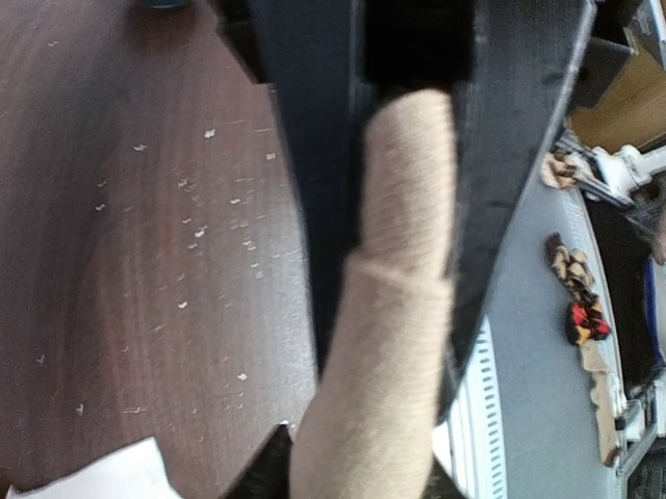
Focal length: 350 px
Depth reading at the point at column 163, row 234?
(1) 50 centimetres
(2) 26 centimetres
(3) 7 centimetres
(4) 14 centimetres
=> (2)
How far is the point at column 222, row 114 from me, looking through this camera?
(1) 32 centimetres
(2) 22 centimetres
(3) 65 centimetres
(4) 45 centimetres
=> (1)
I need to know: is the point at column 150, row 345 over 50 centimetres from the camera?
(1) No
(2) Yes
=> (1)
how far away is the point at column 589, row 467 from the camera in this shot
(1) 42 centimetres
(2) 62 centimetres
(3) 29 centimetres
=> (1)
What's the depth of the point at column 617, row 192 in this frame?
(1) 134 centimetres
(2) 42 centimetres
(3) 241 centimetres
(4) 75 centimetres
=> (4)
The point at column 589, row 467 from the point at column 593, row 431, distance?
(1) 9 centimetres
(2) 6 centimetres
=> (2)
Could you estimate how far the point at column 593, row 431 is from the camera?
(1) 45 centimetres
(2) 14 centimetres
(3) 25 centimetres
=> (1)
